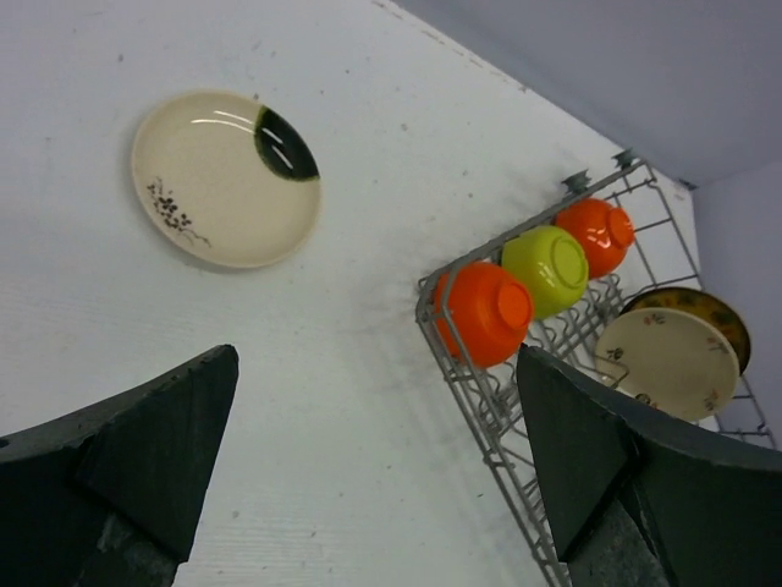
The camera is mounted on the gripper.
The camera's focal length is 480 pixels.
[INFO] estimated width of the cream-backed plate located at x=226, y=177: 150 mm
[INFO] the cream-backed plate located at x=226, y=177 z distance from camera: 395 mm
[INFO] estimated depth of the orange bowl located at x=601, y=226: 579 mm
